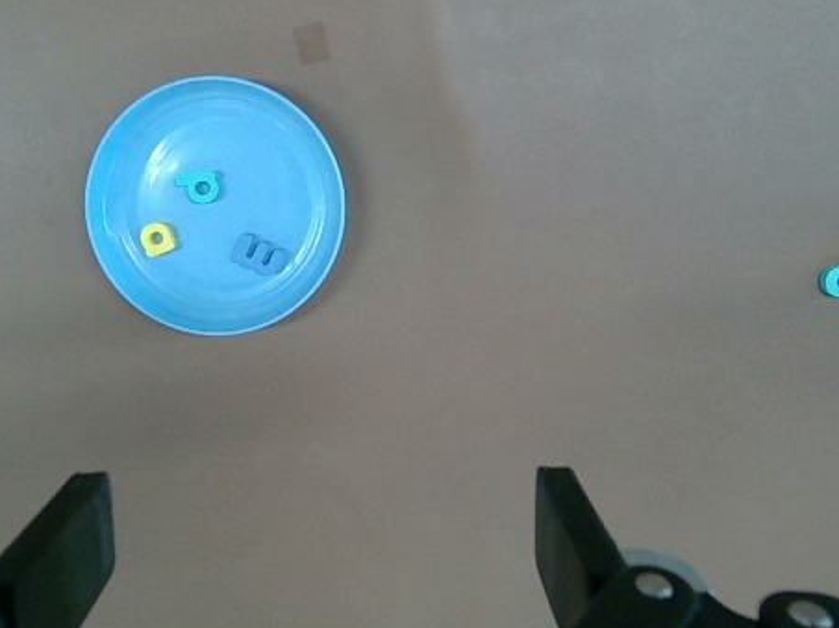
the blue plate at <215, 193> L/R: left
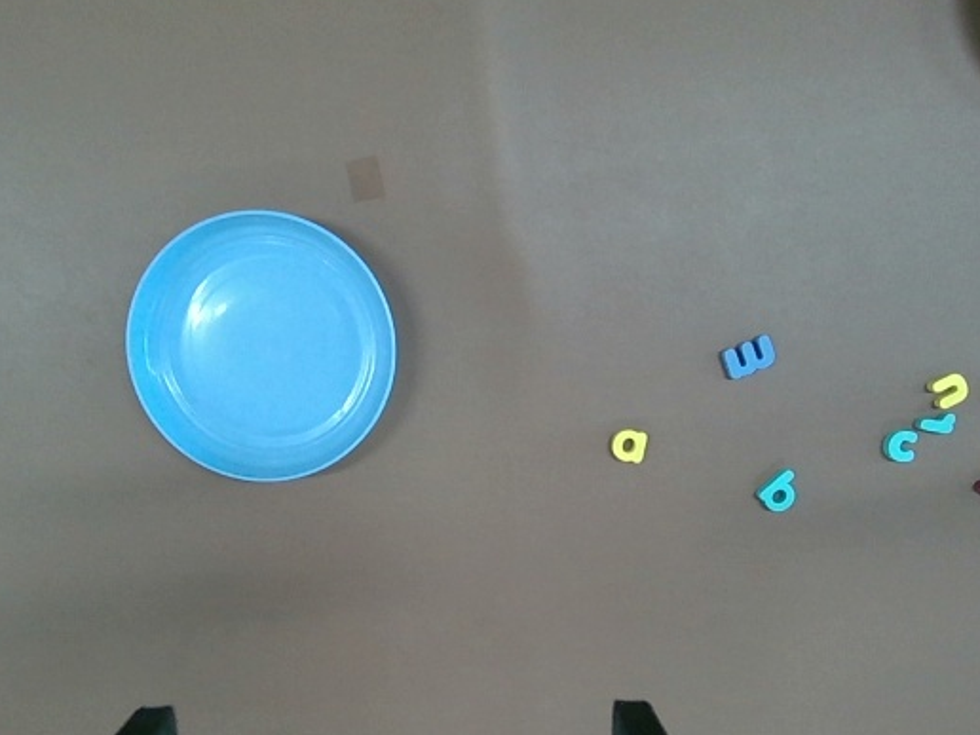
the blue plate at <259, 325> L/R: left
